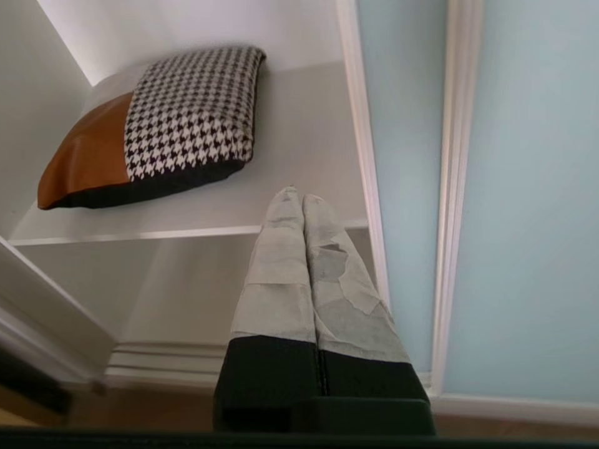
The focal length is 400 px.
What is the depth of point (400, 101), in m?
0.36
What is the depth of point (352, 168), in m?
0.64
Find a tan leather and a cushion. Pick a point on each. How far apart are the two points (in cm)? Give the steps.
Tan leather: at (87, 166), depth ≈ 69.4 cm
Cushion: at (178, 123), depth ≈ 66.3 cm
Offset in the image plane ≈ 17.7 cm
Depth offset = 69.4 - 66.3 = 3.1 cm
Total distance = √(offset in the image plane² + depth offset²) = √(17.7² + 3.1²) = 18.0 cm
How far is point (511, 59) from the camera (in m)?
0.29
